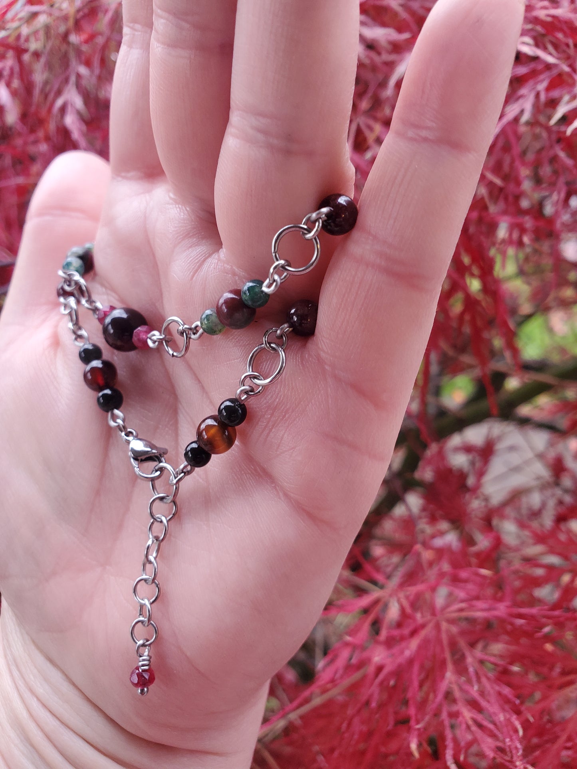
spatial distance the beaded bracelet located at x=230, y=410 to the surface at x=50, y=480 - 4.6 centimetres
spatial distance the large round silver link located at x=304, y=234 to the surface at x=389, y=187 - 1.6 centimetres
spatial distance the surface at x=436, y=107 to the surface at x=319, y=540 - 7.5 centimetres
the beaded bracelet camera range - 13.4 centimetres
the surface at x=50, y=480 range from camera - 15.4 centimetres
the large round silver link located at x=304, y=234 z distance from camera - 12.5 centimetres
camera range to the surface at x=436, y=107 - 11.0 centimetres
